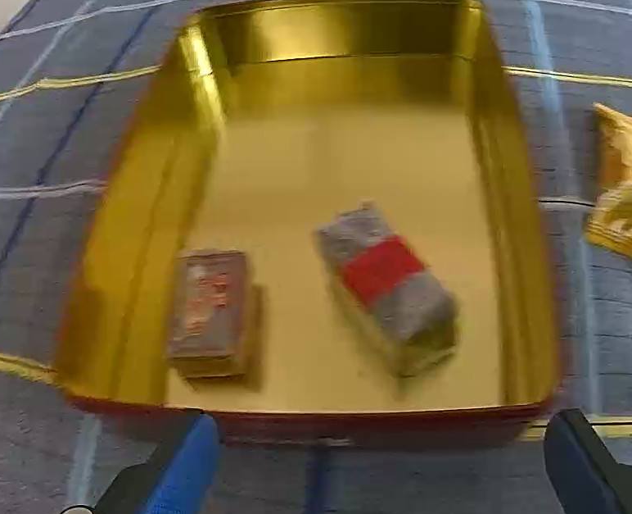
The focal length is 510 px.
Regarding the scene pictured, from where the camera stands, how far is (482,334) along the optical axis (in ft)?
0.647

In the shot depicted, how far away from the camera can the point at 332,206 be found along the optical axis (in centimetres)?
24.4

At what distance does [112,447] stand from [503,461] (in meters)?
0.160

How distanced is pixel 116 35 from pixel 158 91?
185 millimetres

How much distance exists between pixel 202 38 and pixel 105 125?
0.086 metres

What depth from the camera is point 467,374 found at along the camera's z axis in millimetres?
190

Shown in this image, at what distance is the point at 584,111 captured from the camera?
0.259m

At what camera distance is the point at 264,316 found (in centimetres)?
21.7

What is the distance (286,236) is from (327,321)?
0.049m

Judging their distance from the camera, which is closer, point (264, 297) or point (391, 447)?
point (391, 447)

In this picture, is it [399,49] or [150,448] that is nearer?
[150,448]

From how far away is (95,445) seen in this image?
0.639 ft

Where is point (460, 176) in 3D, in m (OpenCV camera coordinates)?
(0.071, -0.041, 0.242)

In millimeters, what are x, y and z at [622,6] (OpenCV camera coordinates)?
(244, -213, 323)

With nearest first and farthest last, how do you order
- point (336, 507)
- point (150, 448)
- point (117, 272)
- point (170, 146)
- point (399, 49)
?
point (336, 507), point (150, 448), point (117, 272), point (170, 146), point (399, 49)

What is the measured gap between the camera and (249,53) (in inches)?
11.93

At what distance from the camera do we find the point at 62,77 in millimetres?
356

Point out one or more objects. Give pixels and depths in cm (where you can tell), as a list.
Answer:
- red band [387,286]
- small brown box-shaped packet [212,315]: 19.2 cm
